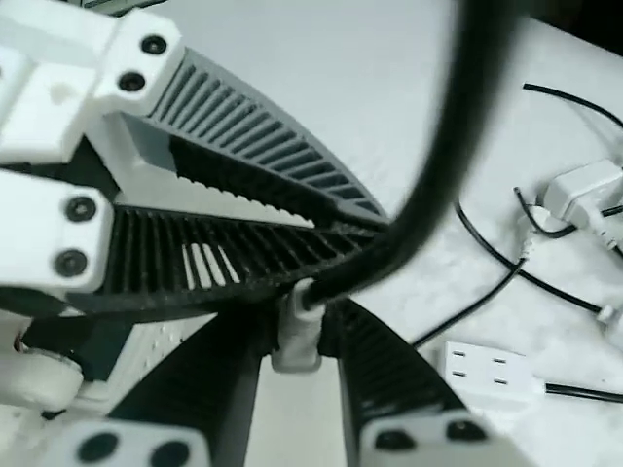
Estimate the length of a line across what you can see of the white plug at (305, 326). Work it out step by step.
Actual size ≈ 1.2 cm
Edge pixels: (278, 324), (322, 328)
Size in pixels = √((322 - 278)² + (328 - 324)²) = 44 px
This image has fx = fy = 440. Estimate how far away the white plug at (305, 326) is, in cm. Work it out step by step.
Depth = focal length · actual size / size in pixels = 440 · 1.2 / 44 = 12.0 cm
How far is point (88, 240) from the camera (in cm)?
8.9
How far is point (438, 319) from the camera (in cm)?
29.0
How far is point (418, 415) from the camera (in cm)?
8.2
